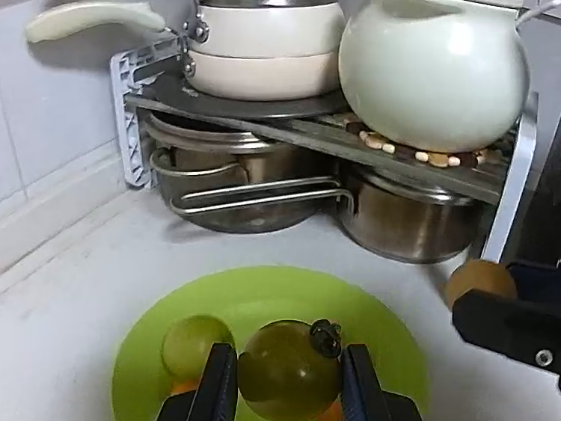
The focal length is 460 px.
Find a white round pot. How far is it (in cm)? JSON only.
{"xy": [432, 77], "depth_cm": 29.1}
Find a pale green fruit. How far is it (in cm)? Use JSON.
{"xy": [193, 342], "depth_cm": 29.2}
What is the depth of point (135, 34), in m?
0.464
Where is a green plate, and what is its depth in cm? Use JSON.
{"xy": [372, 331], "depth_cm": 34.9}
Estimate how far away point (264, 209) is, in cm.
44.9
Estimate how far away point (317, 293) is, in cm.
38.0
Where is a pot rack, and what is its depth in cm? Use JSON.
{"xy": [331, 129], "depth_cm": 37.7}
